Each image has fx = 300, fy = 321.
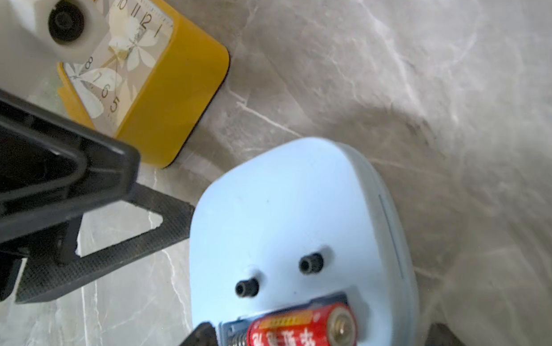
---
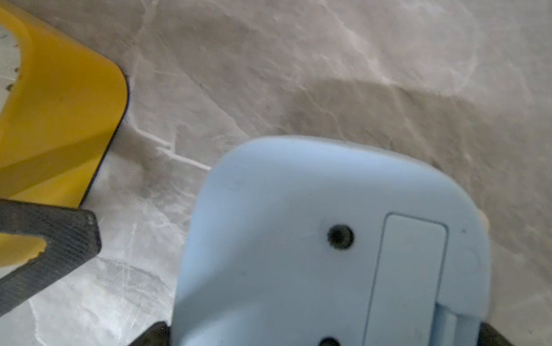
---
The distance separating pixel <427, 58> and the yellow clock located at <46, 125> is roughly 150 millimeters.
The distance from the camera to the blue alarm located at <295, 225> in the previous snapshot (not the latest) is 113 millimeters.
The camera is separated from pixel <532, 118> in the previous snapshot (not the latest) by 105 millimeters.
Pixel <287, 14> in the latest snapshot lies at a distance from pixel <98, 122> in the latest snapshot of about 94 millimeters.
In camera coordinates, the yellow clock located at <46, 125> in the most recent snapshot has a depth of 127 millimeters.
